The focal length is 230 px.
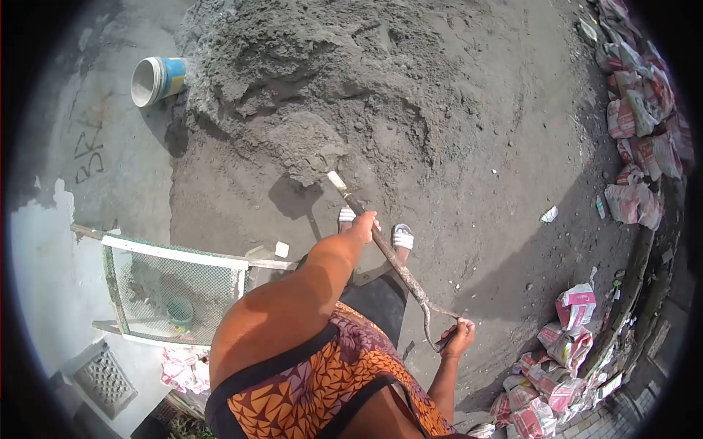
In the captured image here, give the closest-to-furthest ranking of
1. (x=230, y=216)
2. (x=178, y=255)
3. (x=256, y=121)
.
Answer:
1. (x=178, y=255)
2. (x=256, y=121)
3. (x=230, y=216)

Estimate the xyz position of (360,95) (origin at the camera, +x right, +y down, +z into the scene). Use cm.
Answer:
(0.8, -66.3, 102.9)

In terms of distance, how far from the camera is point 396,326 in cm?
62.6

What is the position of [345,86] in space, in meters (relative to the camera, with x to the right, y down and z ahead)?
(-0.067, -0.684, 0.970)

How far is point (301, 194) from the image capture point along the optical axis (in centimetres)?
130.2

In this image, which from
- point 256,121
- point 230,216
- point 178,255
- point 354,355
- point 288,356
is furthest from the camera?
point 230,216

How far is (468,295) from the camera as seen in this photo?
51.58 inches

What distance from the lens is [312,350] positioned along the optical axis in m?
0.162

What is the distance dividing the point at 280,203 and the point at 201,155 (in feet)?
2.730

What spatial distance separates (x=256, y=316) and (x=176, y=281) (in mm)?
1342

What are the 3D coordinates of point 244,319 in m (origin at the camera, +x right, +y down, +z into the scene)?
(-0.093, 0.078, 0.153)

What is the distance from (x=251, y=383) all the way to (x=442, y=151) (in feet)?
4.178

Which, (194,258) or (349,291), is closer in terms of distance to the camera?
(349,291)

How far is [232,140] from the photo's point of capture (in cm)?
117.3

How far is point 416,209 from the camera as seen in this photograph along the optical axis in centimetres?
124.9

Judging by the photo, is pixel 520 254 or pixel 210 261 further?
pixel 520 254

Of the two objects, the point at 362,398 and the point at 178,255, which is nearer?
the point at 362,398

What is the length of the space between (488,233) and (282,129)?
126.1 cm

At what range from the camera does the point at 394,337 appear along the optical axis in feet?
1.967

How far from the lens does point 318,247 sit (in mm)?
418

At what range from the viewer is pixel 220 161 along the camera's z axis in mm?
1332

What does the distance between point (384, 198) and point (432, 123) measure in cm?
49.7

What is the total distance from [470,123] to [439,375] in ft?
4.224
